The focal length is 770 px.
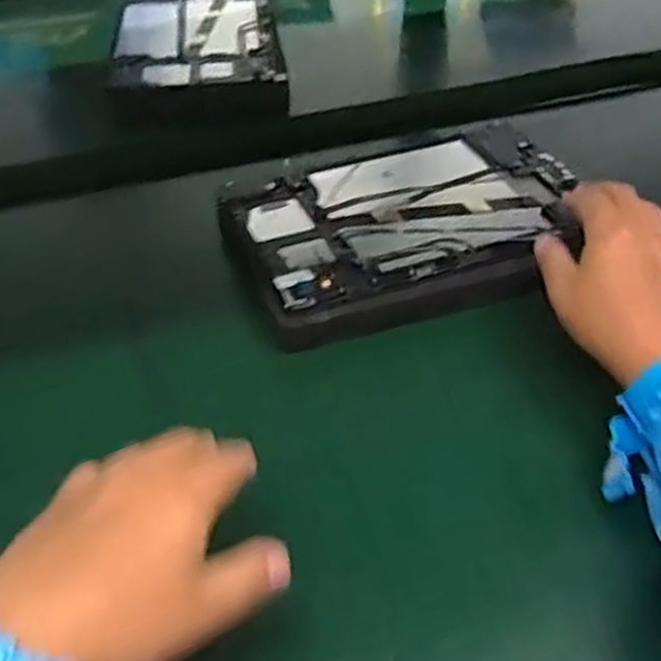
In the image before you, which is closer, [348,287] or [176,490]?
[176,490]

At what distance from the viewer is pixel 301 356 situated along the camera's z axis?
457 millimetres

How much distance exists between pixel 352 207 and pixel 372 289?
0.289 feet

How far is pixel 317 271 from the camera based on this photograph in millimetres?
478

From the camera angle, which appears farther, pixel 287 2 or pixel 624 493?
pixel 287 2

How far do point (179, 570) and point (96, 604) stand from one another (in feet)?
0.10

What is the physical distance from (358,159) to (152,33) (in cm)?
30.1

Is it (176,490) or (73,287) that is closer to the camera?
(176,490)

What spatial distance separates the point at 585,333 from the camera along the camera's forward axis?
40.4 centimetres

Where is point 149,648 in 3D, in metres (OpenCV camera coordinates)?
(-0.054, 0.095, 0.225)

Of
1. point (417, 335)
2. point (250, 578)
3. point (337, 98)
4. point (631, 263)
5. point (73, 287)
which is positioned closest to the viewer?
point (250, 578)

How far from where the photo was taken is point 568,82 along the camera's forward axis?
2.427 feet

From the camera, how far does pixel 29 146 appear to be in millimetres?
937

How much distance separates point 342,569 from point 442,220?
26.5 cm

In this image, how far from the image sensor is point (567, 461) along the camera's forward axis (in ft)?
1.24

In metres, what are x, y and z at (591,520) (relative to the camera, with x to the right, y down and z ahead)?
(0.121, 0.088, 0.354)

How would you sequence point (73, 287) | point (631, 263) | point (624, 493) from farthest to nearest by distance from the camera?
1. point (73, 287)
2. point (631, 263)
3. point (624, 493)

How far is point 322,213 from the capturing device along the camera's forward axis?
52.9 cm

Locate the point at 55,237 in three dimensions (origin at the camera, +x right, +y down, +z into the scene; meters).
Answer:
(-0.195, -0.066, 0.542)

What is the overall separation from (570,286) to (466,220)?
12.8cm

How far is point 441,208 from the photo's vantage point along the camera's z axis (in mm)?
538

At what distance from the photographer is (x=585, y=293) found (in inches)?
16.04

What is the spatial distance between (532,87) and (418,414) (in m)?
0.45
